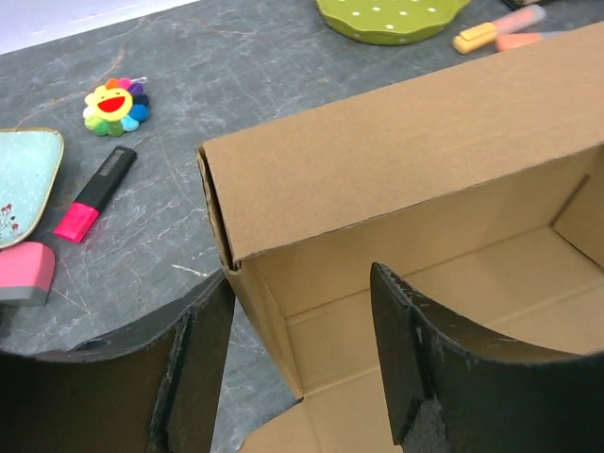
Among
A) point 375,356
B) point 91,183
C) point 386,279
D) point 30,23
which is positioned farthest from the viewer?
point 30,23

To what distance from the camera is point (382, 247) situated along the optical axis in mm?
253

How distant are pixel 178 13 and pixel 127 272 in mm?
361

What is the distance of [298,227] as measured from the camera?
12.3cm

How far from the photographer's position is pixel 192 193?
0.352 m

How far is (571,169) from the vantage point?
24.7 cm

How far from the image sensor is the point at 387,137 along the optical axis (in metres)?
0.142

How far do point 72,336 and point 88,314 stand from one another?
0.064 ft

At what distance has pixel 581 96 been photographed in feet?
0.475

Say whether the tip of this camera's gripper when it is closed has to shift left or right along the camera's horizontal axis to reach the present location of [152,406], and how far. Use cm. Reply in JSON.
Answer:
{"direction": "left", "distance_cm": 2.8}

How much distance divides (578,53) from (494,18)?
0.353m

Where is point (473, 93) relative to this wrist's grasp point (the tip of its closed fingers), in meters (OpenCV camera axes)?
(0.069, -0.073, 0.001)

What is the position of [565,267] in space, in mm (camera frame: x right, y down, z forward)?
(205, 32, 291)

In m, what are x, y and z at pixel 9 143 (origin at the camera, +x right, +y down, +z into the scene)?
(-0.297, -0.083, 0.365)

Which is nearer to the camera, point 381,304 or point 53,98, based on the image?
point 381,304

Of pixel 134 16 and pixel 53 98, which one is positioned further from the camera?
pixel 134 16

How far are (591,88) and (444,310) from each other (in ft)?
0.394

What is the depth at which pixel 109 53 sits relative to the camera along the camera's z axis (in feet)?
1.492

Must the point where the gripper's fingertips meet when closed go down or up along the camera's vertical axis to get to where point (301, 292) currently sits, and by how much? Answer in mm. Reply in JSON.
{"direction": "down", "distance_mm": 27}

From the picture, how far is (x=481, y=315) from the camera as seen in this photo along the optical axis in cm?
27.8

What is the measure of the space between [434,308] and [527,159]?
0.235ft

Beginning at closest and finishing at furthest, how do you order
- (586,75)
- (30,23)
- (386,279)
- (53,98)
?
1. (386,279)
2. (586,75)
3. (53,98)
4. (30,23)

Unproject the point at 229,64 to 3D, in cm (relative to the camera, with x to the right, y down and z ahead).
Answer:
(-9.1, -19.1, 43.1)

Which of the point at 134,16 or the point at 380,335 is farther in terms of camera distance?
the point at 134,16

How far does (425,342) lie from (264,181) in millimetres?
79

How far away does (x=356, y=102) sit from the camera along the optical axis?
15.3 cm

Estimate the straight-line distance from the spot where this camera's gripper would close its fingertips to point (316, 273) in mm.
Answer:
100
